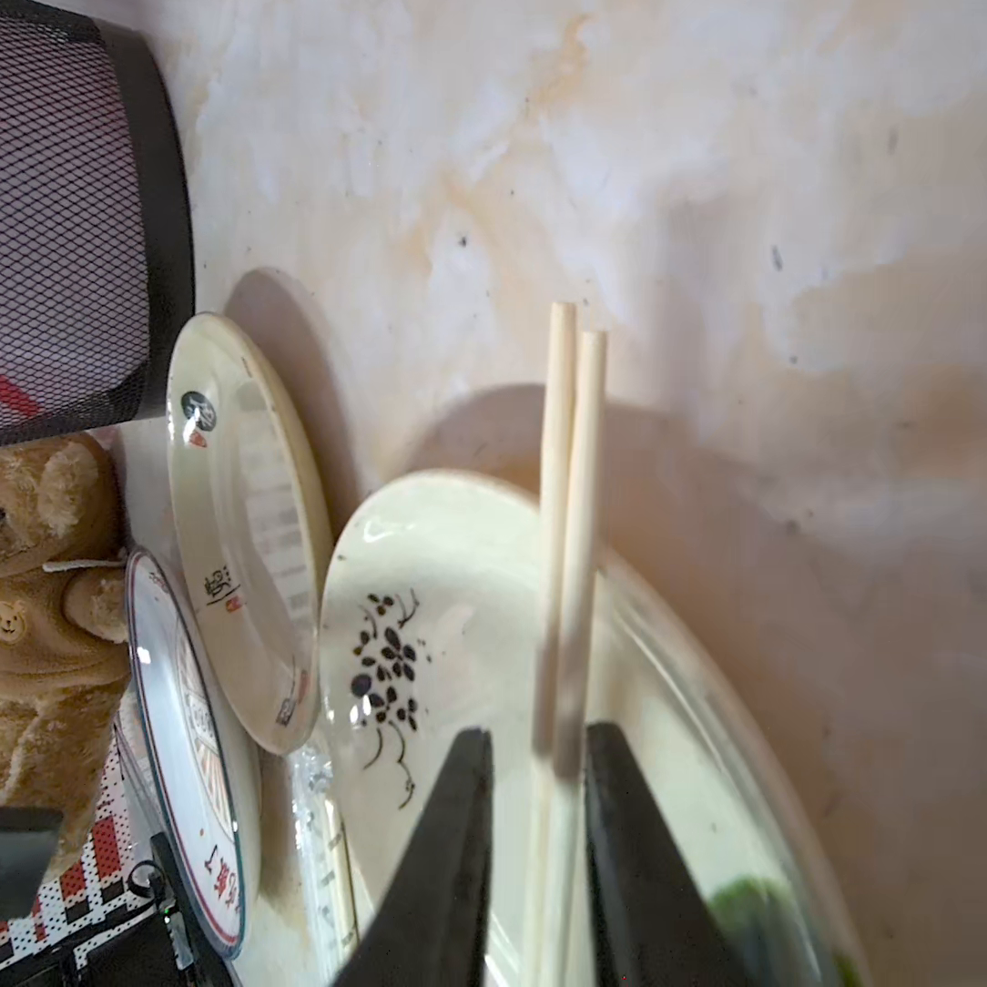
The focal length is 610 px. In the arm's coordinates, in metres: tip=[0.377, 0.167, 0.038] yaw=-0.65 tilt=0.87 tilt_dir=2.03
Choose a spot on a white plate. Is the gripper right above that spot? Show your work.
White plate: pixel (248, 499)
Spot straight below the gripper: (574, 755)
Error right in the image: about -0.201 m
Error up in the image: about 0.004 m
Image right, in the arm's axes = (cos(yaw), sin(yaw)) = (cos(-0.65), sin(-0.65)) = (0.796, -0.605)
Image up, in the arm's axes = (-sin(yaw), cos(yaw)) = (0.605, 0.796)
Move = error right * image right + error up * image up = -0.201 * (0.796, -0.605) + 0.004 * (0.605, 0.796) = (-0.158, 0.125) m
New position = tip + move = (0.377, 0.167) + (-0.158, 0.125) = (0.219, 0.292) m
Length of the move = sqrt((-0.158)^2 + 0.125^2) = 0.201 m
Lined up (within 0.02 m)? 0.201 >= 0.02, so no
